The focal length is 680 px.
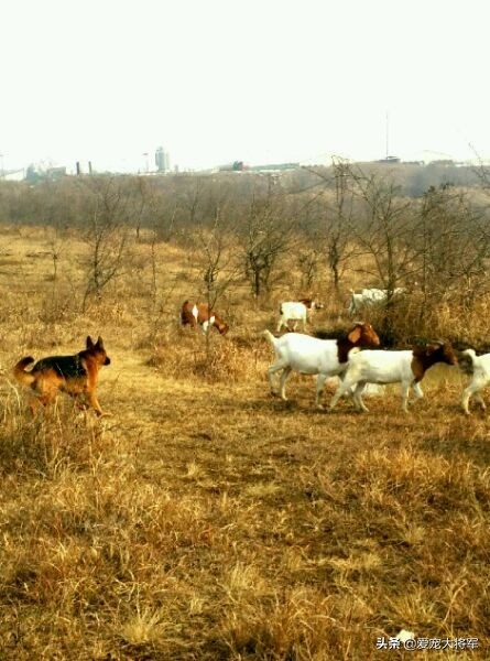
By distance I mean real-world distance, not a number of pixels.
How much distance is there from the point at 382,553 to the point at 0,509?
275 centimetres

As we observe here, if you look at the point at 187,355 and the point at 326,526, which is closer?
the point at 326,526

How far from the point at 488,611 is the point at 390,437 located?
3366 mm

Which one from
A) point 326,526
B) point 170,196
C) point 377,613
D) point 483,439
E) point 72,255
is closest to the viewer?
point 377,613

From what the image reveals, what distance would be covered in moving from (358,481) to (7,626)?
3.04 m

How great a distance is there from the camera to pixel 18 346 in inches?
464

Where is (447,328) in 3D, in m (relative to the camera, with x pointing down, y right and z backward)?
(-0.03, 3.86, -12.89)

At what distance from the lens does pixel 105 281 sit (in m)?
17.1

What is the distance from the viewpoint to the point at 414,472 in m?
5.63

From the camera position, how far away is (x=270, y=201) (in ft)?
68.1

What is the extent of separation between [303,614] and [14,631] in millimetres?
1551

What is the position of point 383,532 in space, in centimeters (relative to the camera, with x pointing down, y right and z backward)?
(146, 100, -487)

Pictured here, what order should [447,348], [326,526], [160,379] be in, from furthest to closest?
[160,379]
[447,348]
[326,526]

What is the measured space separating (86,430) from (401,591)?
3.25m

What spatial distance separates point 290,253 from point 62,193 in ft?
93.8

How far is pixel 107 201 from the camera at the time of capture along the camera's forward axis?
21734 mm

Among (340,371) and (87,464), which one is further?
(340,371)

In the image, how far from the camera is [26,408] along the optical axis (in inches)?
252

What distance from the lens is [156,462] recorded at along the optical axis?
631 cm

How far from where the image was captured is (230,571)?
422 centimetres

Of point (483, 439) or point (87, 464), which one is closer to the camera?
point (87, 464)

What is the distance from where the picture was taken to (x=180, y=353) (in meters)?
11.4

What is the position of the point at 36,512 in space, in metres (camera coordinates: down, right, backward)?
(1.30, -1.49, -4.84)
